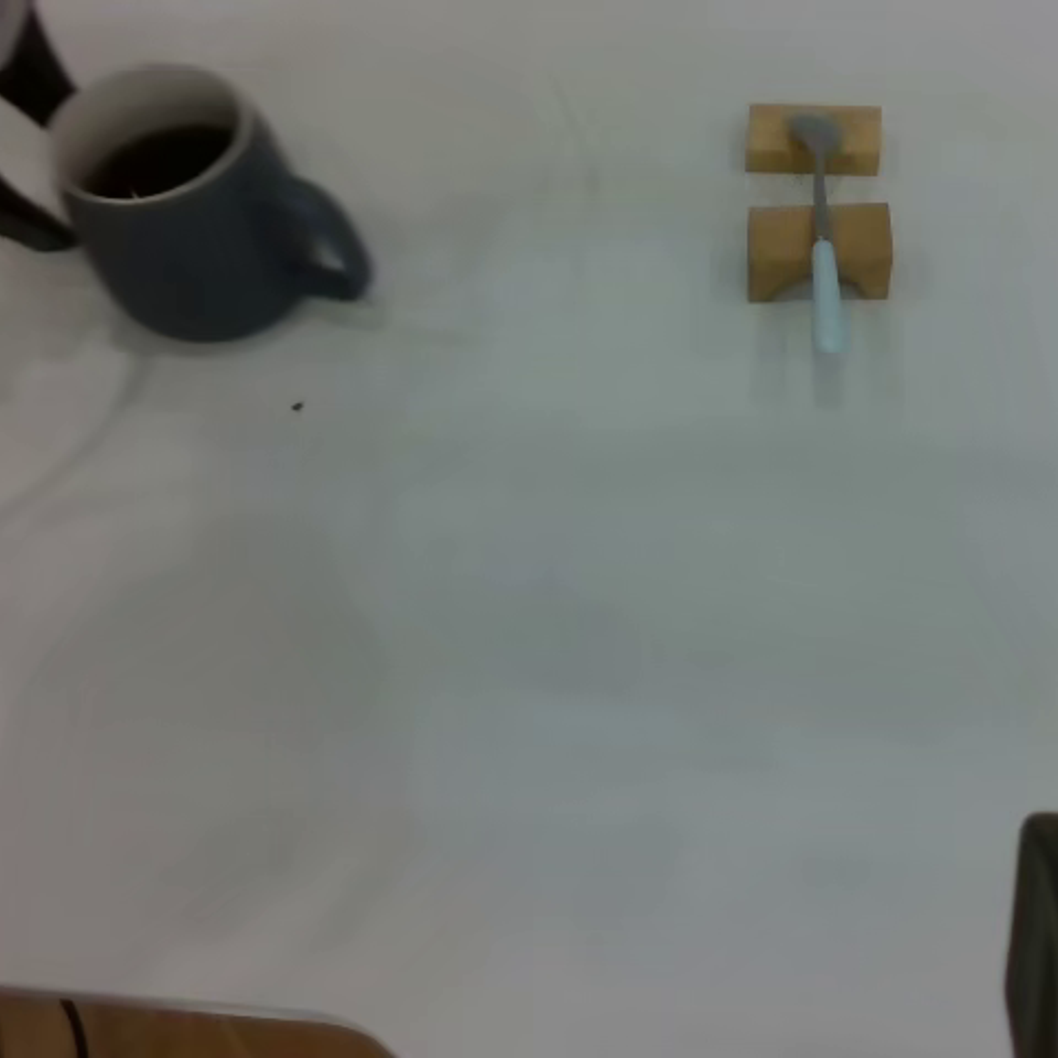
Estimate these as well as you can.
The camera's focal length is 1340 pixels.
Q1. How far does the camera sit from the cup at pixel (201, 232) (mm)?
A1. That's 532 mm.

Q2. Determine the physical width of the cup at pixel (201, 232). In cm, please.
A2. I'd estimate 8.6 cm.

